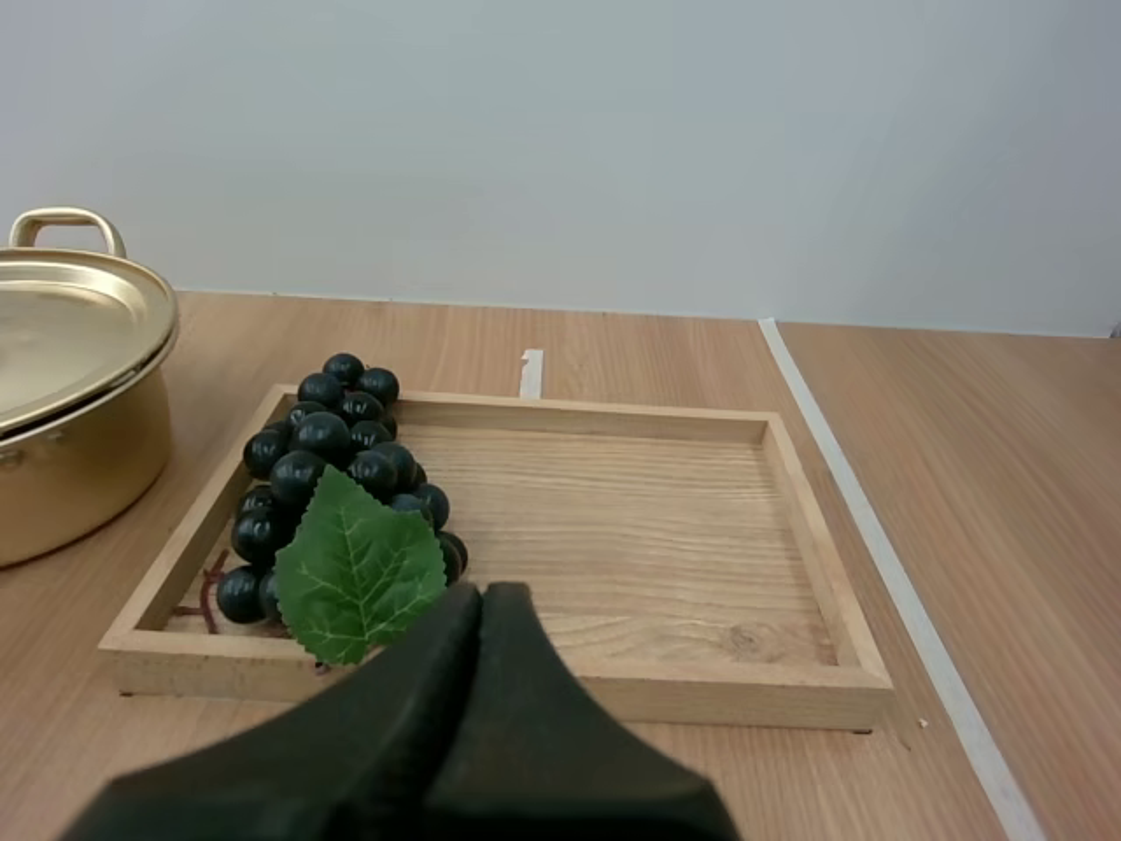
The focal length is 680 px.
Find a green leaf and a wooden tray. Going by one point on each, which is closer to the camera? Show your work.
Green leaf: at (359, 570), depth ≈ 22.0 cm
Wooden tray: at (668, 538), depth ≈ 29.7 cm
Depths: 22.0 < 29.7
Answer: green leaf
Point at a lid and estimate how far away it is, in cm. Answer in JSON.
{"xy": [88, 316], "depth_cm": 30.1}
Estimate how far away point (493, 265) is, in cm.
46.9
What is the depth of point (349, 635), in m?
0.214
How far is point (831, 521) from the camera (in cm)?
32.3
